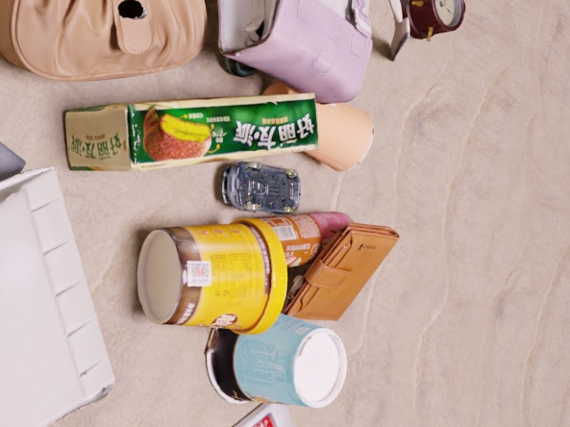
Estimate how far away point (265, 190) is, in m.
0.967
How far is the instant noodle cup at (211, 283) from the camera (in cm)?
88.2
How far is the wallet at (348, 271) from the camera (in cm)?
100.2
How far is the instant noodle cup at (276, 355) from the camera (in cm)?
92.8
